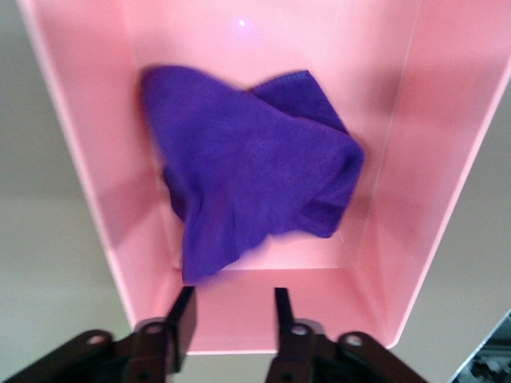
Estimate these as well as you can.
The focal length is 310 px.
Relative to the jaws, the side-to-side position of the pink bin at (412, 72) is 14 cm right.
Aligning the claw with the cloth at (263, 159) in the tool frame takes 2 cm right and 8 cm up.
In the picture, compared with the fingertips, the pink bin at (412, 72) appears higher.
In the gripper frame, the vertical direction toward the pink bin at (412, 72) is up.
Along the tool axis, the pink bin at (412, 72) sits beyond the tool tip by 11 cm.
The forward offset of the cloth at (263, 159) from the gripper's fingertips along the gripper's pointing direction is 12 cm.
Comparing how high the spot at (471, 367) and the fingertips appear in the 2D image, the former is lower.
